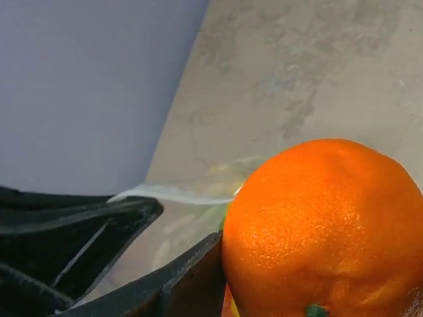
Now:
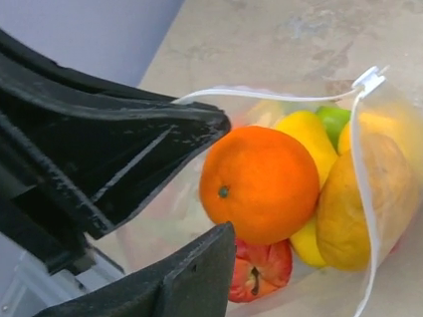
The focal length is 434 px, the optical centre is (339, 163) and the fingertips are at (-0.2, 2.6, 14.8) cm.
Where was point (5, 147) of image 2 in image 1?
out of view
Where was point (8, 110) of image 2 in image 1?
out of view
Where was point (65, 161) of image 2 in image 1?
[25, 262]
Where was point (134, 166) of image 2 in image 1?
[83, 255]
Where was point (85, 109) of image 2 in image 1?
[27, 226]
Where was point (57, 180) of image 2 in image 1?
[18, 278]
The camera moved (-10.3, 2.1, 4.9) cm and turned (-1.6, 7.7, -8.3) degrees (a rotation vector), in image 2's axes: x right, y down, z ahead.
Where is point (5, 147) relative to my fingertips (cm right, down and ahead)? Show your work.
In image 1: out of view, so can't triangulate
Depth by eye ≈ 14.9 cm
Right of the camera ≈ -11.7 cm
Down from the camera ≈ -0.6 cm
From the fingertips = (right, down, depth) - fingertips = (-11.7, -0.6, 14.9) - (-0.2, 2.6, 14.8) = (-11.5, -3.2, 0.1) cm
Between the fingers? no
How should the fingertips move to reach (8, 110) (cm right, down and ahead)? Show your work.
In image 1: out of view, so can't triangulate
Depth by eye ≈ 15.3 cm
Right of the camera ≈ -11.9 cm
Down from the camera ≈ -1.9 cm
From the fingertips = (right, down, depth) - fingertips = (-11.9, -1.9, 15.3) - (-0.2, 2.6, 14.8) = (-11.7, -4.5, 0.5) cm
Between the fingers? no
